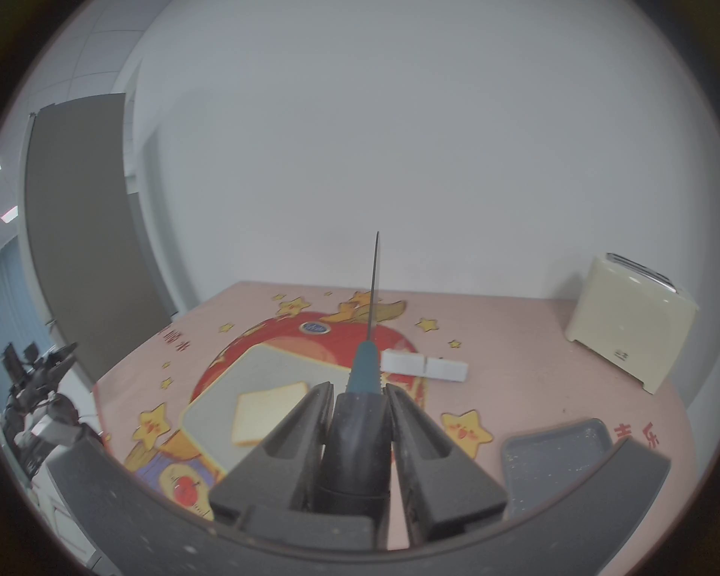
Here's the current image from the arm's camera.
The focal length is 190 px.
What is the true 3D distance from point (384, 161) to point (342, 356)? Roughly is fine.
39 centimeters.
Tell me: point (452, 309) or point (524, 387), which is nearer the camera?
Point (524, 387).
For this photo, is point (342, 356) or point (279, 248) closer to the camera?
Point (342, 356).
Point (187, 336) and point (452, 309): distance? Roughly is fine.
61 centimeters.
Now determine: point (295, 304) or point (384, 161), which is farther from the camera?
Point (295, 304).
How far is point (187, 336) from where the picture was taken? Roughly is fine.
36 centimeters.
